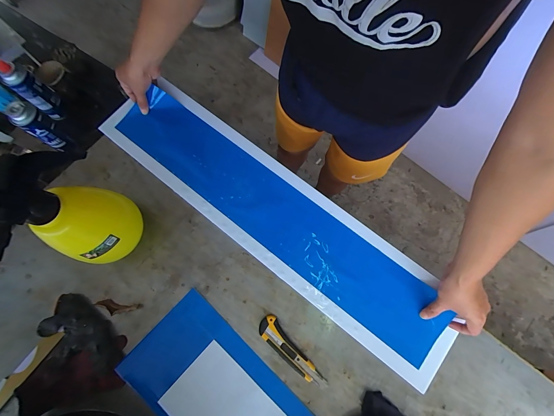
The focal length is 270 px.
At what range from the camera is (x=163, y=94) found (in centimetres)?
64.6

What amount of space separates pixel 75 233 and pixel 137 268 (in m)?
0.17

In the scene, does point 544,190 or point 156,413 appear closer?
point 544,190

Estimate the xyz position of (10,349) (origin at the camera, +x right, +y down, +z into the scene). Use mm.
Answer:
(-521, 277, 527)

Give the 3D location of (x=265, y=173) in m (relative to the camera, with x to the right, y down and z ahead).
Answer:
(-0.025, -0.078, 0.617)

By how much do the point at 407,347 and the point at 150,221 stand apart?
1.939 feet

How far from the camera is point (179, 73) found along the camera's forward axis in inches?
58.73

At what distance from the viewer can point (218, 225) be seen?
57.8 centimetres

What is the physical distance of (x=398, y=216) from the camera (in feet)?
4.39

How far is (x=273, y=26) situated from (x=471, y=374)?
161.6cm

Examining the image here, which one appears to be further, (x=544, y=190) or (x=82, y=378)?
(x=82, y=378)

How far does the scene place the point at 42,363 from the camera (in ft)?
1.68

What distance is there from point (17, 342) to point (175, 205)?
15.64 inches

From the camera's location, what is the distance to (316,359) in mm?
522

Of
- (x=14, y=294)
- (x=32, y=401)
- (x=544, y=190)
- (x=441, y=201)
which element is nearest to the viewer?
(x=544, y=190)

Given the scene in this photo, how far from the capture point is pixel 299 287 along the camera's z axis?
1.792ft

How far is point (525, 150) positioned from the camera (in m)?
0.30

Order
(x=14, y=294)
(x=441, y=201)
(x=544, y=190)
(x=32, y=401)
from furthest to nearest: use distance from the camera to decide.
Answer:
(x=441, y=201) > (x=14, y=294) > (x=32, y=401) > (x=544, y=190)

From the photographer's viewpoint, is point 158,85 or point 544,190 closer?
point 544,190

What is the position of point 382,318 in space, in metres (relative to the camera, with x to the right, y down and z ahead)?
(0.214, 0.224, 0.549)

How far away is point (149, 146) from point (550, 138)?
682 millimetres

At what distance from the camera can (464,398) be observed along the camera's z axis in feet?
1.66

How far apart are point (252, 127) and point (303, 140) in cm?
76.9
